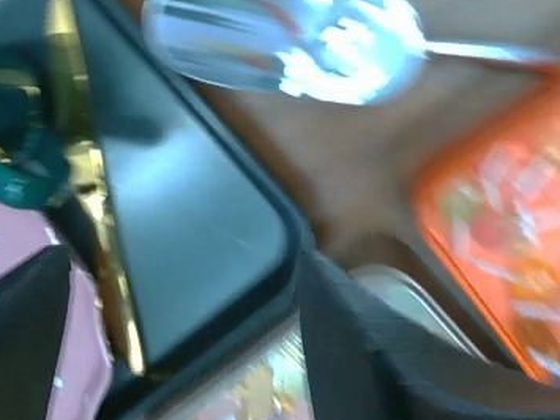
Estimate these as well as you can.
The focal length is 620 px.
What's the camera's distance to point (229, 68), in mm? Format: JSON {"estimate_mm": 266}
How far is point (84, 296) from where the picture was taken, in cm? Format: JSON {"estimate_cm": 33}
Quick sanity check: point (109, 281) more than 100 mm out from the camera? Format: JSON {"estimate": true}
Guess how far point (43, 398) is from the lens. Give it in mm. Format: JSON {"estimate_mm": 123}
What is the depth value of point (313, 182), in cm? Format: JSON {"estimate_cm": 32}
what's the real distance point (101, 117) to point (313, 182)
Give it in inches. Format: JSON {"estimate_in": 5}
